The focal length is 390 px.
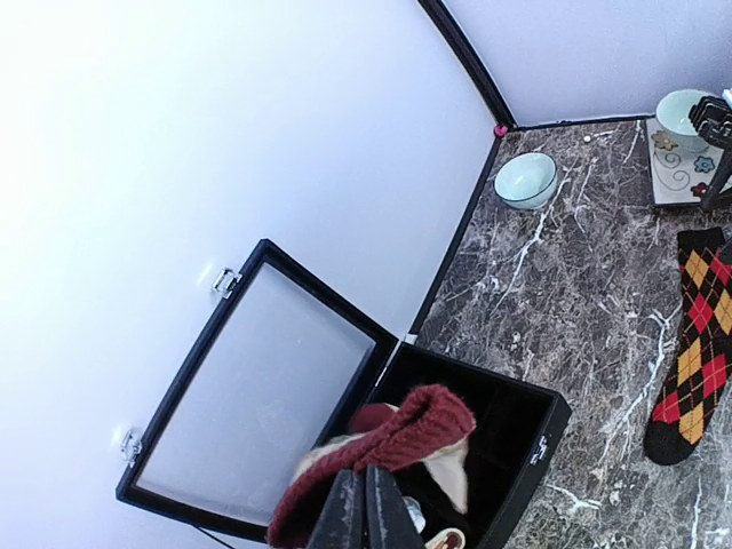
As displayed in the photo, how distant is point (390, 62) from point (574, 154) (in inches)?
14.35

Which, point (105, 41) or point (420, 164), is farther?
point (420, 164)

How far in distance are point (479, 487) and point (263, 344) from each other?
302 millimetres

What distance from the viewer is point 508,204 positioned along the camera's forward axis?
0.661m

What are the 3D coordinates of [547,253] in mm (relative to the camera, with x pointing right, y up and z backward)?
(291, 35, -550)

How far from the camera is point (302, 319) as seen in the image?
489 millimetres

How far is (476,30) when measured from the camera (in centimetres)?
65.8

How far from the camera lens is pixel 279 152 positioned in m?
0.471

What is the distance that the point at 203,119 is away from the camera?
403mm

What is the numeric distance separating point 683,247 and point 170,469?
706 millimetres

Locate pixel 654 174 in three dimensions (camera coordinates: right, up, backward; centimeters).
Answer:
(45.0, 15.3, -46.0)

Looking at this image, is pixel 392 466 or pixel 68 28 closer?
pixel 392 466

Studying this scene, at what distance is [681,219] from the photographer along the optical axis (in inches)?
16.37

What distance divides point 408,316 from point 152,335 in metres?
0.400

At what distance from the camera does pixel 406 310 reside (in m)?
0.638

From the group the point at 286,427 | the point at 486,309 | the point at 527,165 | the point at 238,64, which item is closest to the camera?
the point at 238,64

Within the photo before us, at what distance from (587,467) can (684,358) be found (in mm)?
167

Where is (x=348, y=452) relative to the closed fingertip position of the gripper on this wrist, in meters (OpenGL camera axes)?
(-0.005, 0.005, -0.009)

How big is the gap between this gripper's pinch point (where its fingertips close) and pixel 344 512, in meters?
0.022

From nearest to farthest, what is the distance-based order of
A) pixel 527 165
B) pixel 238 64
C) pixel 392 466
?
pixel 392 466 → pixel 238 64 → pixel 527 165

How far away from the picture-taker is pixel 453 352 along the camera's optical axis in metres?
0.570

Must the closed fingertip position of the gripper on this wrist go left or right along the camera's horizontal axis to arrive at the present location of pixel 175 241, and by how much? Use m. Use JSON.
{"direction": "left", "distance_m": 0.201}

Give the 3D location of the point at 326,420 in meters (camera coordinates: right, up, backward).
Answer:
(-0.042, -0.203, -0.529)

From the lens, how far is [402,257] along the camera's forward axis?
2.042 feet

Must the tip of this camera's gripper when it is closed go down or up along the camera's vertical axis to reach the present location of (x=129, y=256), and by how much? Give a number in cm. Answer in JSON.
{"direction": "up", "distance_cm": 7.4}

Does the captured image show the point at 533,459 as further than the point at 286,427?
No

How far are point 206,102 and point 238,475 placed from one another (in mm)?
465
